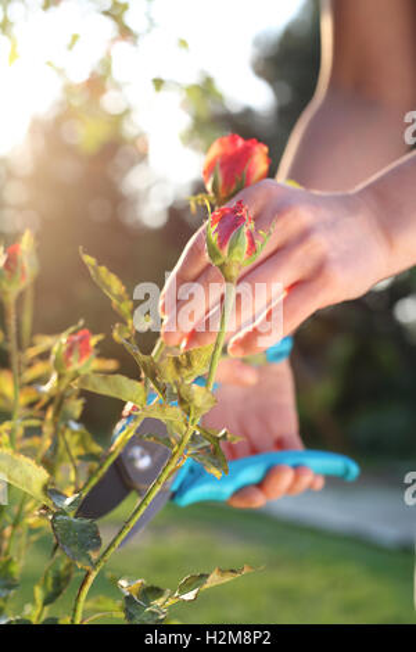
Query: Let me know whether the blue shear handle near (253, 473) is farther from the camera than 200 cm.
[A] No [B] Yes
Result: A
Query: Work out how far the pruning shears is from the camera's viewpoint.
[A] 53.8 cm [B] 88.4 cm [C] 32.8 cm
Result: B
Query: From where this photo was taken, how far away is the point at (7, 466)?
[A] 126.9 cm [B] 60.4 cm [C] 266.5 cm
Result: B
Query: Could you check which is nearer to the camera, the point at (225, 421) or the point at (316, 290)?
[A] the point at (225, 421) [B] the point at (316, 290)
Result: B
Query: I want to know how far the point at (355, 222) is from the camera.
[A] 75.3 cm [B] 27.0 cm [C] 125.7 cm [D] 45.1 cm
Result: A
Query: How far are the pruning shears near (192, 475) and the blue shear handle near (253, 473) from each other?
[A] 4.0 cm [B] 7.3 cm
Result: B
